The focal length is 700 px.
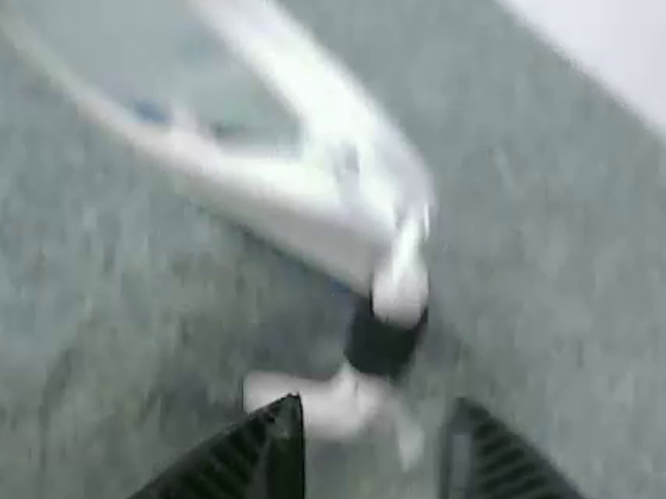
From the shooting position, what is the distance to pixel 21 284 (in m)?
0.310

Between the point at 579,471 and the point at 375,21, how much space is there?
0.288 metres

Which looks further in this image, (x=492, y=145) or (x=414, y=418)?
(x=492, y=145)

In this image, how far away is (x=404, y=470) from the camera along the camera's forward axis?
294mm

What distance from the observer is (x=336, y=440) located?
0.296 m

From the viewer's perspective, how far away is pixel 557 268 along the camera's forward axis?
0.362 m

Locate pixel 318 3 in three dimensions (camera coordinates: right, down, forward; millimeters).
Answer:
(-8, -151, 439)

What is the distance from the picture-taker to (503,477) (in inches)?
3.96

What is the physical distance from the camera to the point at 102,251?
322 mm

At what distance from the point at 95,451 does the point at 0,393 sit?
0.045 meters

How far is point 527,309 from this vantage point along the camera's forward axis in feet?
1.130

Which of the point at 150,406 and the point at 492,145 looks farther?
the point at 492,145

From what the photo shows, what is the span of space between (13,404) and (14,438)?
0.55 inches

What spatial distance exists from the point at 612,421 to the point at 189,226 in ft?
0.714

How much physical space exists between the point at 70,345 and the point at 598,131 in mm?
320

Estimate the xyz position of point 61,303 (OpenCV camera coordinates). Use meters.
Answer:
(-0.116, 0.023, 0.308)

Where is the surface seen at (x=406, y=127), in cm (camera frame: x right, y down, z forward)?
(4.2, -6.9, 39.9)

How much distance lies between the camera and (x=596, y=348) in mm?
338

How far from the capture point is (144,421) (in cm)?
28.9

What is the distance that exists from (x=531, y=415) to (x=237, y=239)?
0.159 metres
